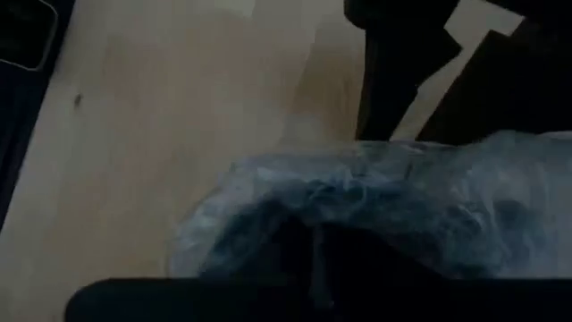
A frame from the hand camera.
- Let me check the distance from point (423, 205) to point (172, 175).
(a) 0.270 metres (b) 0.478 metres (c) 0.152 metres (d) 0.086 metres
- c
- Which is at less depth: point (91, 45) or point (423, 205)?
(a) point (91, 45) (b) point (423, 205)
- b
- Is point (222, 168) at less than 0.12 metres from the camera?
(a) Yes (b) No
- b
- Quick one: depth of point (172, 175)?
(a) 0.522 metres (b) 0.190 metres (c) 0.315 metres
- b
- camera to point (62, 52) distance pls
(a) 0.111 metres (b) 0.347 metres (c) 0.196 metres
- c
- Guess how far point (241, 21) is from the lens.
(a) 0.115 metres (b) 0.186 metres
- b
